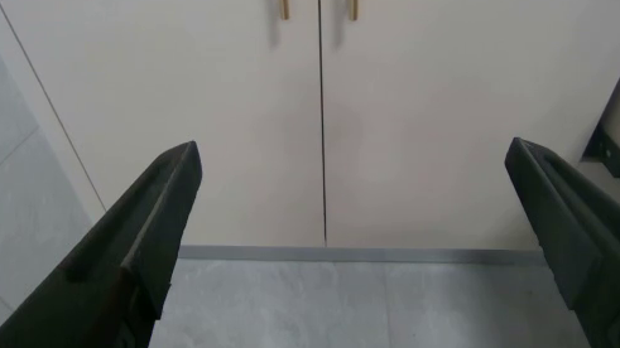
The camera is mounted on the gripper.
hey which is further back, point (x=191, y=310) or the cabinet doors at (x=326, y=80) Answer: Point (x=191, y=310)
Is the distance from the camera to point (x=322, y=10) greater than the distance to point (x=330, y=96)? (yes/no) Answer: No
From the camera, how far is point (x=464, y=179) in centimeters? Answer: Approx. 60.4 centimeters
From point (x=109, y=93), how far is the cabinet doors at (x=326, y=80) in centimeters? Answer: Approx. 28.0 centimeters
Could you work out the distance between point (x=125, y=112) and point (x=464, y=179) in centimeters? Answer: Approx. 48.2 centimeters
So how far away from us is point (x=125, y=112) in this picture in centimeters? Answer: Approx. 55.8 centimeters
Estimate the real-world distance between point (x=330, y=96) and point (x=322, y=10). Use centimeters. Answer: Approx. 10.9 centimeters
